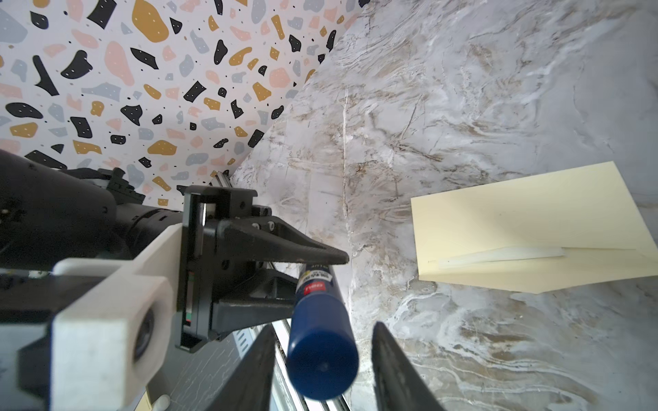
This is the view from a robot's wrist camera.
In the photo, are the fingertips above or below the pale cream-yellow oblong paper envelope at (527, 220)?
below

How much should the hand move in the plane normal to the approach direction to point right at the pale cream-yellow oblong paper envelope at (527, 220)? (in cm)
25.1 to the right, 5.6 down

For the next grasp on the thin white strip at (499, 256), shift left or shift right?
right

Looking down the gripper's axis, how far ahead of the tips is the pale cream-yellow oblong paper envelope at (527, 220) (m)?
0.178

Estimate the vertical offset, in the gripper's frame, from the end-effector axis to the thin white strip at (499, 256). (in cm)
9.4 down

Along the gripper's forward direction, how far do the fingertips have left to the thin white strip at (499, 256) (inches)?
6.3

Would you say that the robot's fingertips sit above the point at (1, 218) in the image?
no

